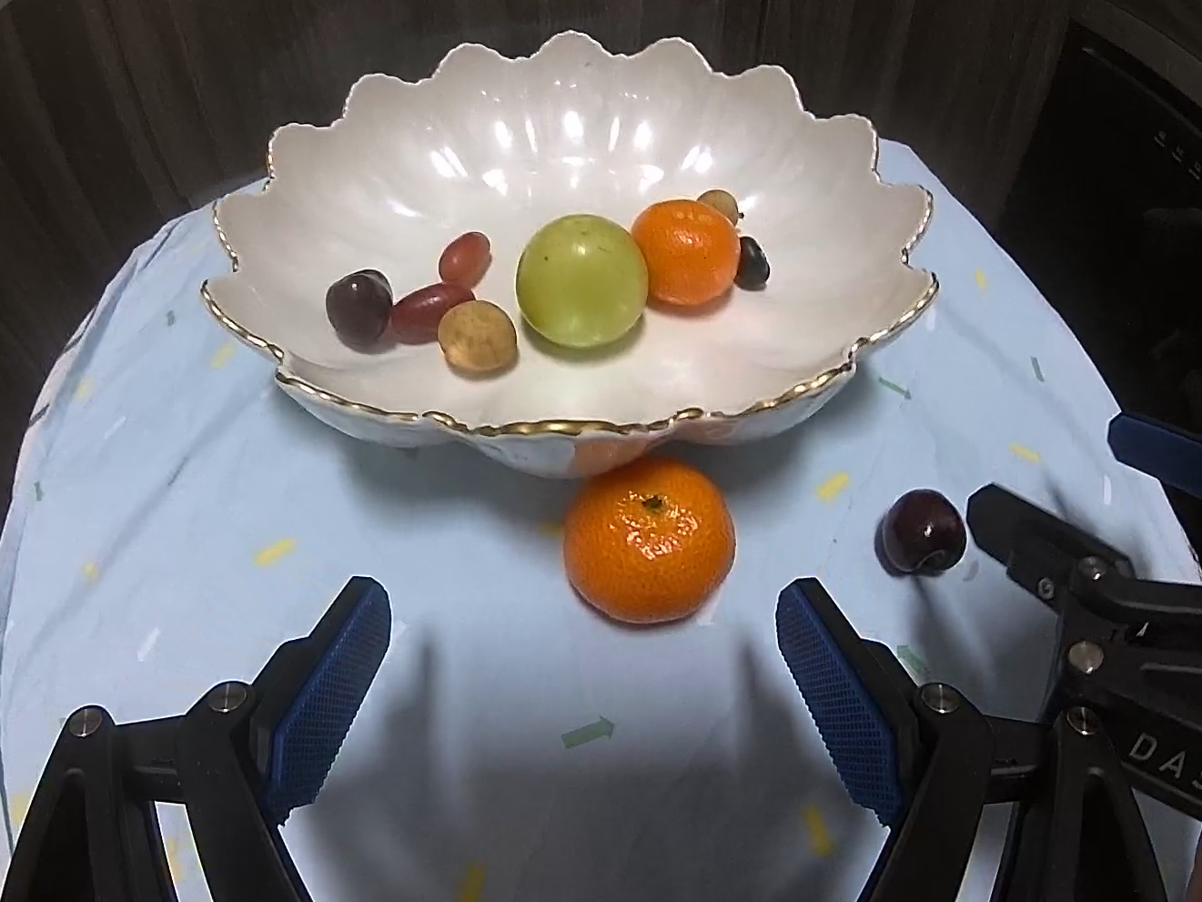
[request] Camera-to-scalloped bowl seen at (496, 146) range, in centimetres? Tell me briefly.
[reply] 28.1 cm.
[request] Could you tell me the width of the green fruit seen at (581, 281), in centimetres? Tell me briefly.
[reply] About 4.6 cm.
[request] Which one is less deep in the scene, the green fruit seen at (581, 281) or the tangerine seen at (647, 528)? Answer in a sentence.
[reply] Pretty sure it's the tangerine.
